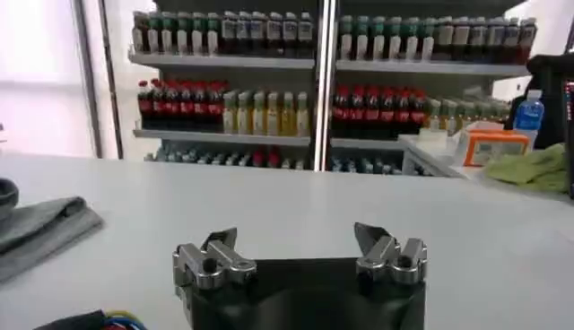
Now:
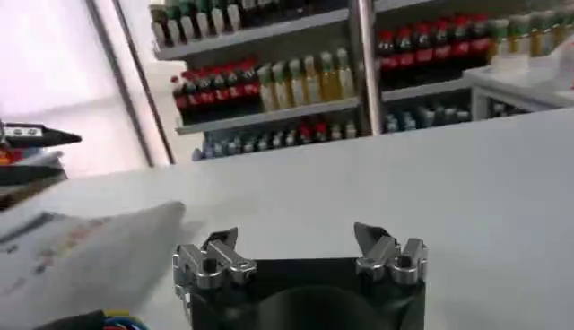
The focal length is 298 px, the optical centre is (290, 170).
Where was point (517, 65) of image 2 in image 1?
[436, 140]
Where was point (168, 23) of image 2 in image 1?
[148, 32]
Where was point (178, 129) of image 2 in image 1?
[135, 131]
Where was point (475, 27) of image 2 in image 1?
[416, 101]
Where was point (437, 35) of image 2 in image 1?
[384, 100]
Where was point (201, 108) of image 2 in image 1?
[163, 116]
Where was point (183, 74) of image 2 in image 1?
[153, 81]
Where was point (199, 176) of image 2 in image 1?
[136, 175]
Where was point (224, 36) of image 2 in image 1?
[200, 56]
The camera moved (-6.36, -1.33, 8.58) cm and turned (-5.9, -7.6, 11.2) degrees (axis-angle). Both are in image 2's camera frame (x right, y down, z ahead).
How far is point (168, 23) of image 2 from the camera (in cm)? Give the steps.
Same point in image 1: (148, 32)
Lens distortion: small
Corrected for the turn = (148, 32) rotated by (5.9, 7.6, -11.2) degrees = (162, 29)
Parallax in x = 162 - 168 = -6 px, too small to triangulate
Estimated depth ≈ 132.7 cm
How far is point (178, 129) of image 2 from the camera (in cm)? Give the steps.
Same point in image 1: (135, 131)
Lens distortion: small
Corrected for the turn = (135, 131) rotated by (5.9, 7.6, -11.2) degrees = (173, 129)
Parallax in x = 173 - 178 = -5 px, too small to triangulate
Estimated depth ≈ 147.5 cm
